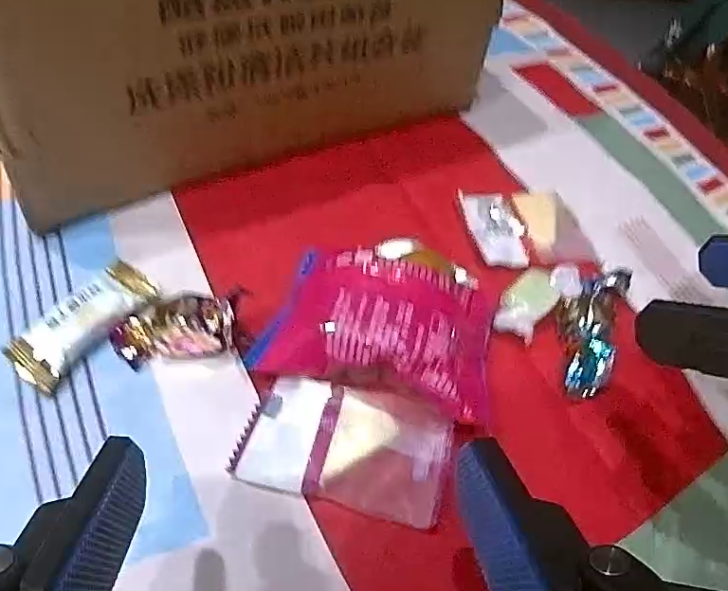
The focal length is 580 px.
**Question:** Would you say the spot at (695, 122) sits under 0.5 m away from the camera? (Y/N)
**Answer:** Y

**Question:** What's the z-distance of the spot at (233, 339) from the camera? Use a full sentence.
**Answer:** The spot at (233, 339) has a depth from the camera of 19.8 cm.

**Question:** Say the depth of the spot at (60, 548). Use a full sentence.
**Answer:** In camera coordinates, the spot at (60, 548) has a depth of 7.3 cm.

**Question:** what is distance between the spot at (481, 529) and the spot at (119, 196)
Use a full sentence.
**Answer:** Going straight from the spot at (481, 529) to the spot at (119, 196) covers 19.4 cm.

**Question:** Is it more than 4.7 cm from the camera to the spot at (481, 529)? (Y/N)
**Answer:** Y

